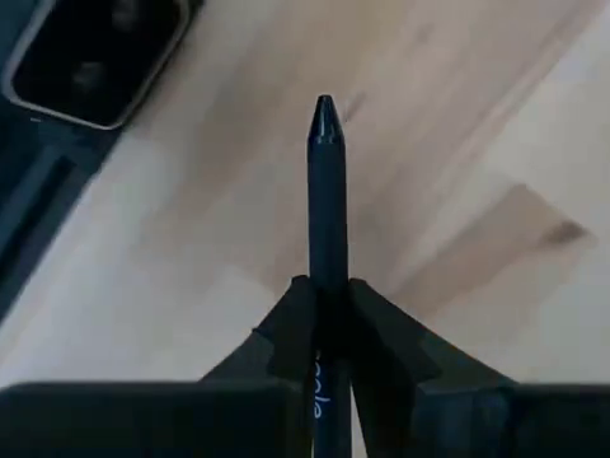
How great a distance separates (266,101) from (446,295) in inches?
3.09

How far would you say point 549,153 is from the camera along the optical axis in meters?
0.12

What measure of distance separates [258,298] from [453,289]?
0.06m

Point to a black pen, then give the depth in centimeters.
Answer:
(323, 191), 9.5 centimeters

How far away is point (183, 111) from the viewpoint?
12.2 centimetres

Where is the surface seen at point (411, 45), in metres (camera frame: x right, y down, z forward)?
(0.030, -0.052, 0.116)

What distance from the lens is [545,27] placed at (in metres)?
0.11

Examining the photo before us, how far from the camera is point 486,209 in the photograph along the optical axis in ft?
0.39

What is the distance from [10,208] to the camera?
12.3cm

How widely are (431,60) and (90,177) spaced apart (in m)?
0.11

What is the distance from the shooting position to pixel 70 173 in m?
0.12

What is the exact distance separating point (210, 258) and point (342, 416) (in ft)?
0.20

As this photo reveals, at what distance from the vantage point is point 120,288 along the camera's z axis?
0.427 feet

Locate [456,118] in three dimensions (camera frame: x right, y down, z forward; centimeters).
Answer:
(4.3, -3.1, 11.7)

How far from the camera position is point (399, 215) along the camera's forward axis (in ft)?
0.40
